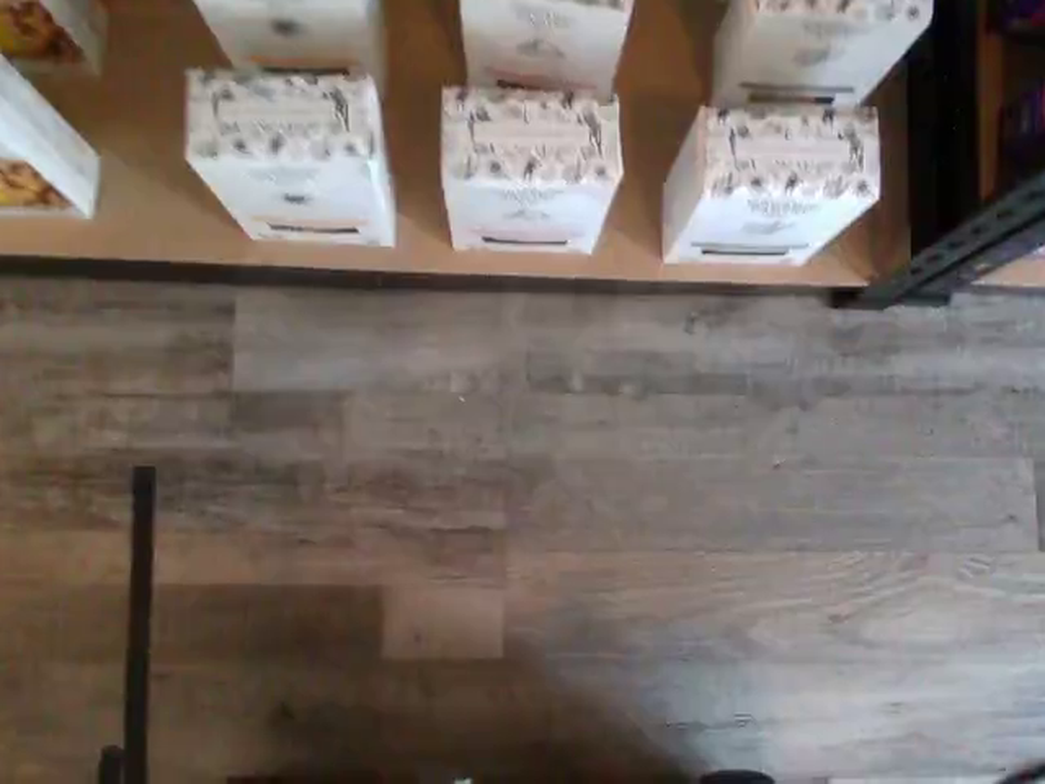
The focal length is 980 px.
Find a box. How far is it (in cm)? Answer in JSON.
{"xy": [284, 146], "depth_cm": 65.5}
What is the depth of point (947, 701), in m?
0.88
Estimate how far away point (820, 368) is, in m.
0.91
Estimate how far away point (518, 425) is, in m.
0.89
